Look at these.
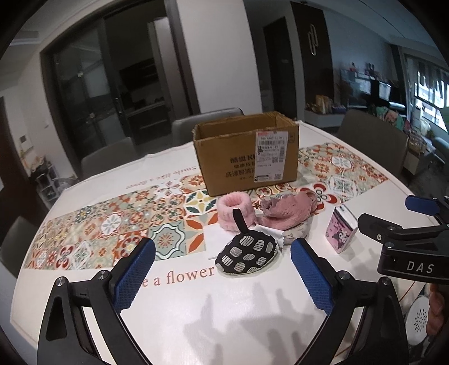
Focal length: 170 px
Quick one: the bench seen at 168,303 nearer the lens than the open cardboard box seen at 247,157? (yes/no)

yes

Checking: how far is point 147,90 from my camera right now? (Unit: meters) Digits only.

2.90

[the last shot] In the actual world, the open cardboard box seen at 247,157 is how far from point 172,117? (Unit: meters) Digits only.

1.57

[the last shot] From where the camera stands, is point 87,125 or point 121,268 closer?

point 121,268

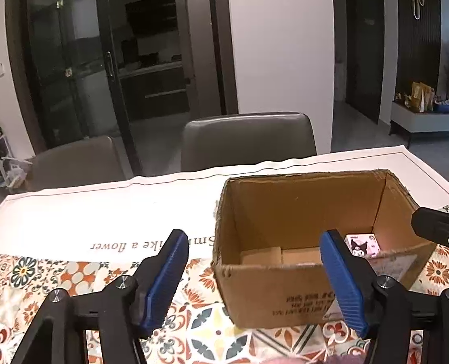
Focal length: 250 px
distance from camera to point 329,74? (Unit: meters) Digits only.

1.26

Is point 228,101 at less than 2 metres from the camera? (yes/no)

yes

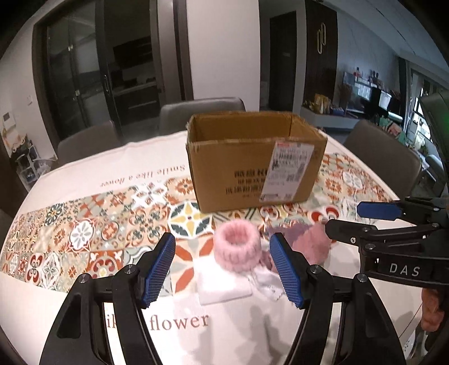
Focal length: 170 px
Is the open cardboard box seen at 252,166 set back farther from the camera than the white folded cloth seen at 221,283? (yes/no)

yes

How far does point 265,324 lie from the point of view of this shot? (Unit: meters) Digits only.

0.18

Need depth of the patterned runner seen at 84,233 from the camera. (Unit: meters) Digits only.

0.30

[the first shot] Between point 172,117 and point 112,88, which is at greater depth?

point 172,117

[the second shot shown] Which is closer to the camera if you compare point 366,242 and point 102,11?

point 366,242

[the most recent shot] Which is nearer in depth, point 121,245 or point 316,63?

point 121,245

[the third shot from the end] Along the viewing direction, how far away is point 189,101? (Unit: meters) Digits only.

1.38

